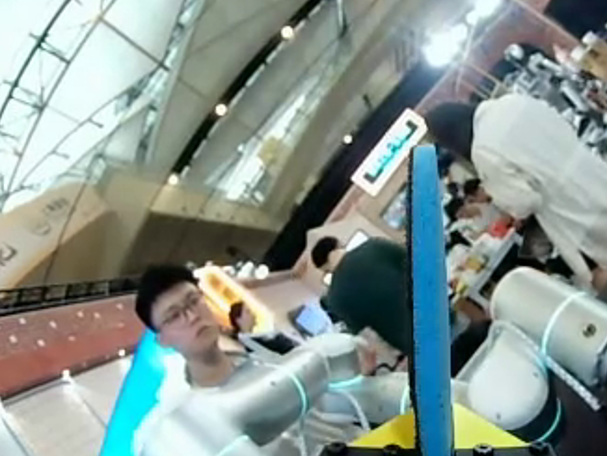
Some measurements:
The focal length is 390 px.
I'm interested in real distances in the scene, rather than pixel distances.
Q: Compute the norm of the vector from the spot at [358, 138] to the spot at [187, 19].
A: 4.09 metres
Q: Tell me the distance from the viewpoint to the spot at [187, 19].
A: 4.39 metres
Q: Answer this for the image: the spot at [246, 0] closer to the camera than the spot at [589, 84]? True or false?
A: false
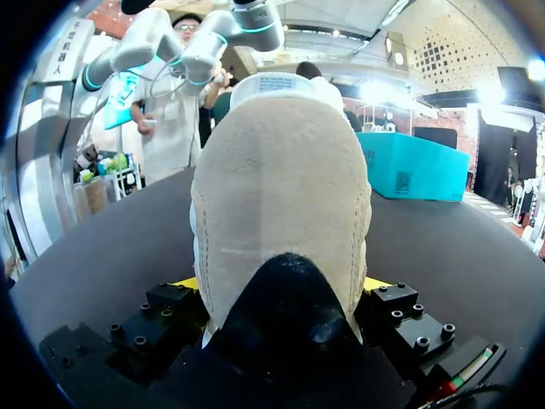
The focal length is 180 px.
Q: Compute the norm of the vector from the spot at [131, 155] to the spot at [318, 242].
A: 2.33 metres
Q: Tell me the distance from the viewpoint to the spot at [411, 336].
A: 0.04 metres
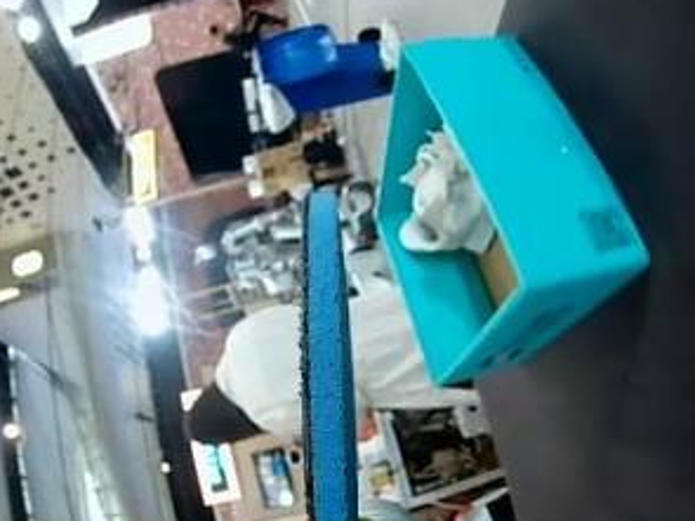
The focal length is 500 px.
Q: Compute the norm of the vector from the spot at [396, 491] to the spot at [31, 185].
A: 6.32 metres
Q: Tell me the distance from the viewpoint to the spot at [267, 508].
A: 6.57 metres
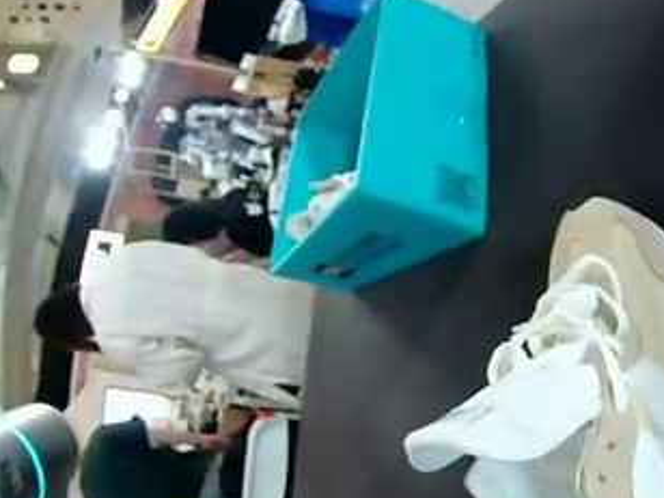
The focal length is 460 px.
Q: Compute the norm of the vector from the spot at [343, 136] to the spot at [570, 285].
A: 0.67 metres
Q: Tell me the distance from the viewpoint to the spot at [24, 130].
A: 5.18 metres
